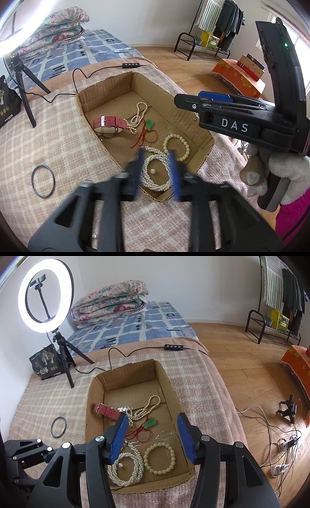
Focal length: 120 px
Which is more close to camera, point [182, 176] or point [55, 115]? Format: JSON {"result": "point [182, 176]"}
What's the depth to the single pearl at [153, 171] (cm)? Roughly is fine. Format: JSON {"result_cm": 20}
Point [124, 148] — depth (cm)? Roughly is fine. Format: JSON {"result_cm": 22}
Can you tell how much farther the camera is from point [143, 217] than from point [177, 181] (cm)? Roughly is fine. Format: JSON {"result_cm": 8}
